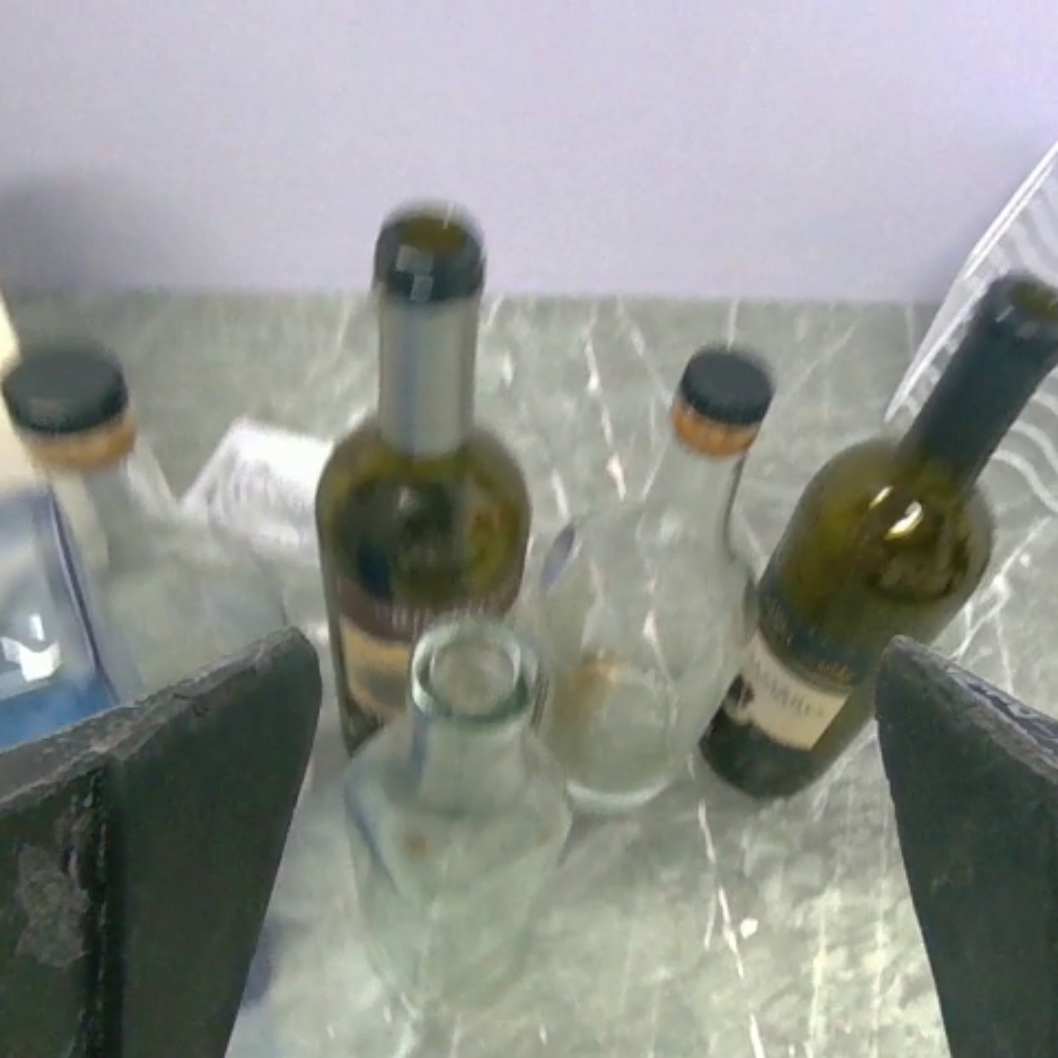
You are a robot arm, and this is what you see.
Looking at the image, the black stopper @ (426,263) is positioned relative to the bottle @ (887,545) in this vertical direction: up.
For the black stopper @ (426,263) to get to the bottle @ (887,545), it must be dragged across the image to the right.
